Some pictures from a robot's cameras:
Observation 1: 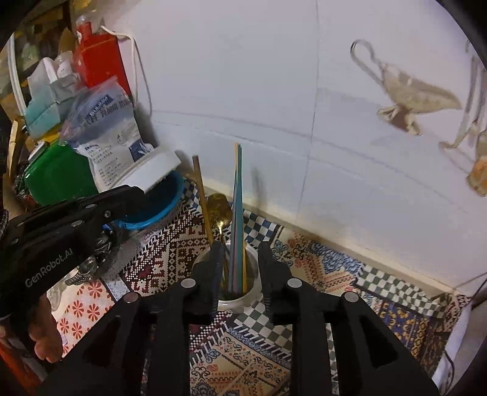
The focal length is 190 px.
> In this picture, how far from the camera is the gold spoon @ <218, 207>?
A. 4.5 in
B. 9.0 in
B
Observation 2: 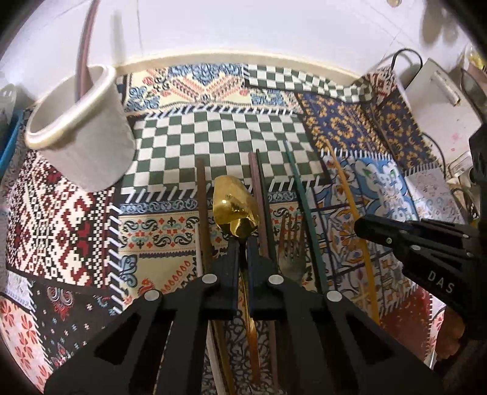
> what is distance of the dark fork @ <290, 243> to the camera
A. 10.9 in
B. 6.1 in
B
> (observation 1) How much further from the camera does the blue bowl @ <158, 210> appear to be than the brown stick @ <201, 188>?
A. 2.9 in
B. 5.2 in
B
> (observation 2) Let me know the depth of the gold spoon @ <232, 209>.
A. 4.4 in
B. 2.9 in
A
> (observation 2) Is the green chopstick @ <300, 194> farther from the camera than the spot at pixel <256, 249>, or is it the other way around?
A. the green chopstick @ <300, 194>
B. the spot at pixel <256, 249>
A
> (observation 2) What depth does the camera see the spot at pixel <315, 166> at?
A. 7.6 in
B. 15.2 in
A
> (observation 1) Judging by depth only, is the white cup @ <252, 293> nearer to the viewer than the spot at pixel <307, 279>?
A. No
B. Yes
B
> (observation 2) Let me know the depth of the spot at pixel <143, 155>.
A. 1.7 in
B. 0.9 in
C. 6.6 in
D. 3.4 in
C
